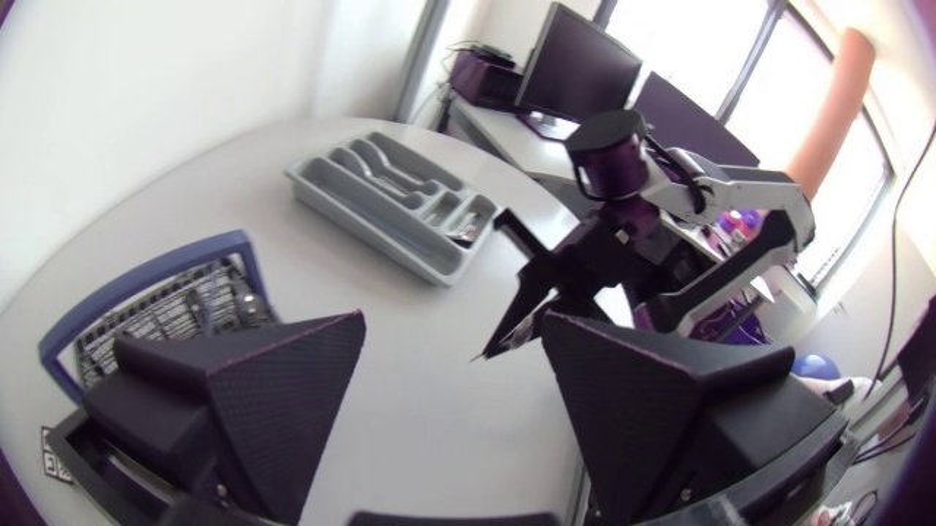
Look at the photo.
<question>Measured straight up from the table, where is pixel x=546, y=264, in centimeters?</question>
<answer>It's 23.8 cm up.</answer>
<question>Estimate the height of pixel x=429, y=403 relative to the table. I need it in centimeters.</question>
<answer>It's 0.0 cm up.</answer>
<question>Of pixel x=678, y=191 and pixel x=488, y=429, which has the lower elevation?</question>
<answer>Pixel x=488, y=429 is lower.</answer>
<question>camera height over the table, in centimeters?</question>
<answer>The camera is at 38.7 cm.</answer>
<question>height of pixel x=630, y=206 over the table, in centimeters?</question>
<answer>It's 30.1 cm up.</answer>
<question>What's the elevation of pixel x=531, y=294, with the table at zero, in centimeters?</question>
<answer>It's 22.0 cm up.</answer>
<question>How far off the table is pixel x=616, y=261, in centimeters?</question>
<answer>Its height is 28.6 cm.</answer>
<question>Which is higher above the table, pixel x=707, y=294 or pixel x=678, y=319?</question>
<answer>Pixel x=707, y=294 is higher.</answer>
